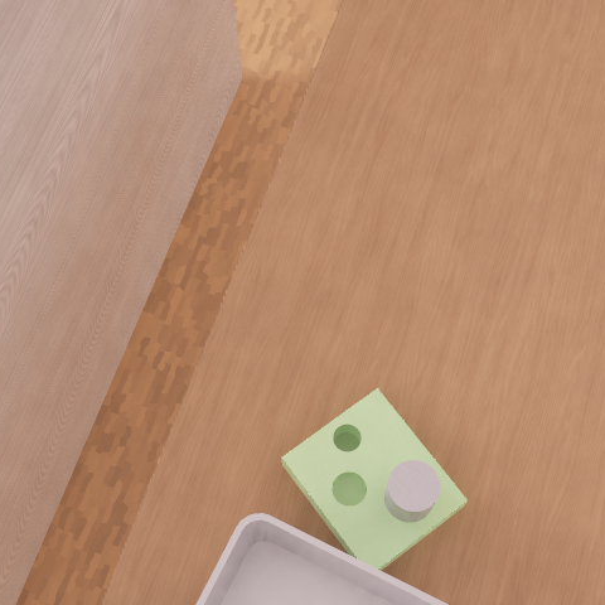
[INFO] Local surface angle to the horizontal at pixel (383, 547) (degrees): 0 degrees
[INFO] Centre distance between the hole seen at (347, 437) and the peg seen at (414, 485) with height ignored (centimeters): 9 centimetres
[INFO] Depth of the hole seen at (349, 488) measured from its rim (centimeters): 2 centimetres
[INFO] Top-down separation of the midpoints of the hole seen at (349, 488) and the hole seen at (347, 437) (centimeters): 6 centimetres
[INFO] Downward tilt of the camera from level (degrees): 68 degrees
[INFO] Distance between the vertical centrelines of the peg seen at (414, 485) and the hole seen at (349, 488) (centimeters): 6 centimetres
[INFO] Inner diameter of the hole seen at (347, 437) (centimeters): 3 centimetres
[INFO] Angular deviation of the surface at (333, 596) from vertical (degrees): 90 degrees
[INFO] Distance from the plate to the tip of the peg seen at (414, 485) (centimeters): 6 centimetres
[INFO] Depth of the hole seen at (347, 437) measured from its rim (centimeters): 3 centimetres
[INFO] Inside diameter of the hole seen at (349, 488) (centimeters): 4 centimetres
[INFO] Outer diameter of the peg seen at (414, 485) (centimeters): 5 centimetres
